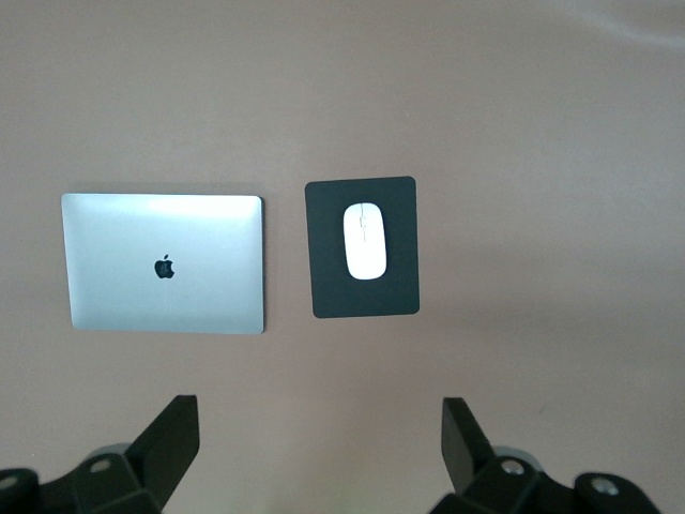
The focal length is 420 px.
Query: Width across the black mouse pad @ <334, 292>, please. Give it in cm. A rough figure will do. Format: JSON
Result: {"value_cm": 16}
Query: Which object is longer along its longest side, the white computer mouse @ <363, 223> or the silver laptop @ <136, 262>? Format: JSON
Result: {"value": "silver laptop"}
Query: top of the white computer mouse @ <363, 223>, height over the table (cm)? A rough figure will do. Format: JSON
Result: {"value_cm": 3}
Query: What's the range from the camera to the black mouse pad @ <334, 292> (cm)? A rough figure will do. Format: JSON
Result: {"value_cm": 64}
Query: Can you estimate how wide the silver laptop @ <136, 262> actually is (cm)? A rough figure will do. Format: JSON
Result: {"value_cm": 21}
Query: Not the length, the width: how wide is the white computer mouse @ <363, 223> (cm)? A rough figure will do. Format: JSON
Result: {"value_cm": 6}
